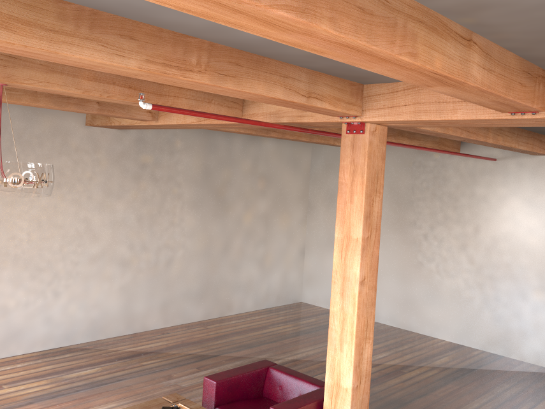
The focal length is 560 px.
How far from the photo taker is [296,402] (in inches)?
200

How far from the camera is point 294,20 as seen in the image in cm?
188

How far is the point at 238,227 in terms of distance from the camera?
33.5 ft

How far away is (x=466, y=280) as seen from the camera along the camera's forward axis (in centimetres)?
922

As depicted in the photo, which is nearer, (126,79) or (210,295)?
(126,79)

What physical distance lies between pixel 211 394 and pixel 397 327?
542 centimetres

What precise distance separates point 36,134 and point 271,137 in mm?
3212

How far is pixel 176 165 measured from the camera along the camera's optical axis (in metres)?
9.10

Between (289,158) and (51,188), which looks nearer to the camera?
(51,188)

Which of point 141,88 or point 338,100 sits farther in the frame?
point 141,88

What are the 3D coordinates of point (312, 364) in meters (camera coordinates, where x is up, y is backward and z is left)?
(-2.20, -7.88, -0.55)

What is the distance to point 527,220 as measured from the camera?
8.53m

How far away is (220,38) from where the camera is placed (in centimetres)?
336

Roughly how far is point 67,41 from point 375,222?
305cm

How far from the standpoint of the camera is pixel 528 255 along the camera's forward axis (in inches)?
336

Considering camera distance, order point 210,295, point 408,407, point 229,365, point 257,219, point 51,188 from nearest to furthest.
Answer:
1. point 51,188
2. point 408,407
3. point 229,365
4. point 210,295
5. point 257,219

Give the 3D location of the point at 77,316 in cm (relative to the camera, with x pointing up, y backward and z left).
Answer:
(-157, -812, 275)

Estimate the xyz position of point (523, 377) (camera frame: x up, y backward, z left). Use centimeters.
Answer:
(-239, -788, -347)

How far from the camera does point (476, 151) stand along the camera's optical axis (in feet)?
29.8

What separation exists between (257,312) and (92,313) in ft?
10.8

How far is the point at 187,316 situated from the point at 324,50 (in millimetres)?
7821

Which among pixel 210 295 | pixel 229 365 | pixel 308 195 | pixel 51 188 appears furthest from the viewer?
pixel 308 195

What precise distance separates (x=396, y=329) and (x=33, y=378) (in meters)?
5.92
